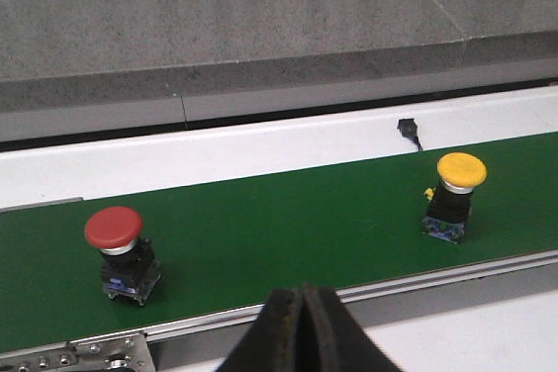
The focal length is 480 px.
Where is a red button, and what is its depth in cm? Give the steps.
Location: (112, 228)
Endpoints: (85, 228), (141, 228)
Size in pixels = 141 - 85 = 56 px
Real size ≈ 3.7 cm
Distance = focal length × real size / size in pixels = 480 × 3.7 / 56 = 31.7 cm
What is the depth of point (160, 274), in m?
0.40
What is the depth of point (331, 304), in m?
0.10
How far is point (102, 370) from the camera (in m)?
0.36
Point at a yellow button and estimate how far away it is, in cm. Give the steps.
Location: (461, 170)
Endpoints: (437, 170), (486, 170)
Size in pixels = 486 - 437 = 49 px
Real size ≈ 3.8 cm
Distance = focal length × real size / size in pixels = 480 × 3.8 / 49 = 37.2 cm
